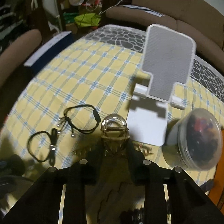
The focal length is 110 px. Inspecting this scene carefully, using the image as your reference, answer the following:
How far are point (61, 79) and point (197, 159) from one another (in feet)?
0.85

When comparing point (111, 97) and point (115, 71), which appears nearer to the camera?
point (111, 97)

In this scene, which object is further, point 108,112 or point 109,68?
point 109,68

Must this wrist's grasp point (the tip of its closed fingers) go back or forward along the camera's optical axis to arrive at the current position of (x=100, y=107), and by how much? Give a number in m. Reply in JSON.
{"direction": "forward", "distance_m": 0.042}

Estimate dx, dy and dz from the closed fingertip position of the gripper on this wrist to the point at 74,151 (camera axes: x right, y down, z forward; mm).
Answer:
(-58, 18, 9)

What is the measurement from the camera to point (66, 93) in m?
0.18

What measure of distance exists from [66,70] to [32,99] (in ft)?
0.32

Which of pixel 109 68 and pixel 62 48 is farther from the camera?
pixel 62 48

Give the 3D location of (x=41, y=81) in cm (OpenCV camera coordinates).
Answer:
(-15.9, -7.0, 19.5)

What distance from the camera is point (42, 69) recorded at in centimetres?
21.5

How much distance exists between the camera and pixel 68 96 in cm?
17.8

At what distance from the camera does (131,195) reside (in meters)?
0.11

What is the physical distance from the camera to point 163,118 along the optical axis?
15.4 cm

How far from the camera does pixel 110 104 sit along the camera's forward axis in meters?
0.17

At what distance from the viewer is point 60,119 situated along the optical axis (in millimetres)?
159

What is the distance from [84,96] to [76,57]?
123mm

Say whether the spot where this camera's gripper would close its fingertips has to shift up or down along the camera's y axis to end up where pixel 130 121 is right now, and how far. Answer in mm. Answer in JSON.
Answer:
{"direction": "up", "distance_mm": 25}

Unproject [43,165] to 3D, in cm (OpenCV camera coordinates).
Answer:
(-11.0, 8.4, 12.6)

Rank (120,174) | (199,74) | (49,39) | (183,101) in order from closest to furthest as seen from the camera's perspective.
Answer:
(120,174), (183,101), (199,74), (49,39)

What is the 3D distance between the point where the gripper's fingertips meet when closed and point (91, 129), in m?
0.04

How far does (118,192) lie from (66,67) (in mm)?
258

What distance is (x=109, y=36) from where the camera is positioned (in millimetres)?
279

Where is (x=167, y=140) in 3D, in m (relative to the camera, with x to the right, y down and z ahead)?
(0.080, 0.041, 0.133)

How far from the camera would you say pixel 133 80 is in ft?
0.65

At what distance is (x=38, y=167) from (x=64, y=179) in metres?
0.11

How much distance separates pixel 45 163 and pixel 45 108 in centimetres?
9.8

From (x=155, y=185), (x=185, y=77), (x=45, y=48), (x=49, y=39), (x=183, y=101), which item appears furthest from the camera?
(x=49, y=39)
